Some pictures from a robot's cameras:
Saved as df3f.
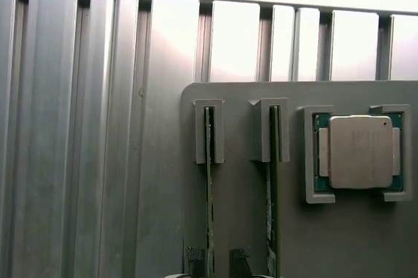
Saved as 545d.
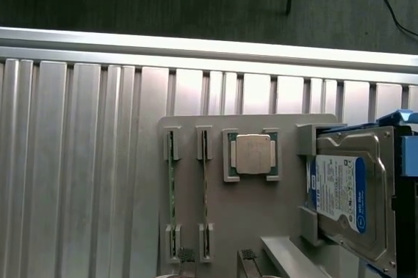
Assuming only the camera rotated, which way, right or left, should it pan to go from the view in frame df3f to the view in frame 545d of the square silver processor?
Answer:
right
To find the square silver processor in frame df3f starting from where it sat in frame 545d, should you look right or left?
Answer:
right
